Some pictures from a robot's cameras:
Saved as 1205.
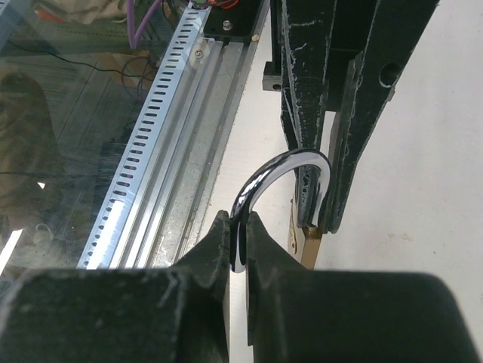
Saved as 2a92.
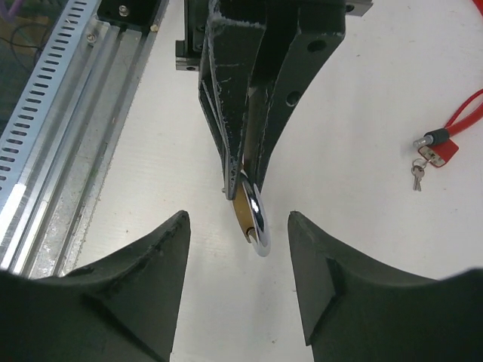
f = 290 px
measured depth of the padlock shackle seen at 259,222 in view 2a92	171 millimetres
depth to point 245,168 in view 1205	333 millimetres
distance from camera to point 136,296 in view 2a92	74 millimetres
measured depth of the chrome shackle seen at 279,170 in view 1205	115 millimetres
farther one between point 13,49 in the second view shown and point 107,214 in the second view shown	Point 13,49 in the second view shown
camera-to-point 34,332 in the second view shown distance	43 millimetres
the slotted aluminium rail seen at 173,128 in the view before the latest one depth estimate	368 millimetres
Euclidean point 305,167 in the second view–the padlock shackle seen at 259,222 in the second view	194 millimetres
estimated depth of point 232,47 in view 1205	400 millimetres
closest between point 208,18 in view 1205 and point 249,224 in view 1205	Point 249,224 in view 1205
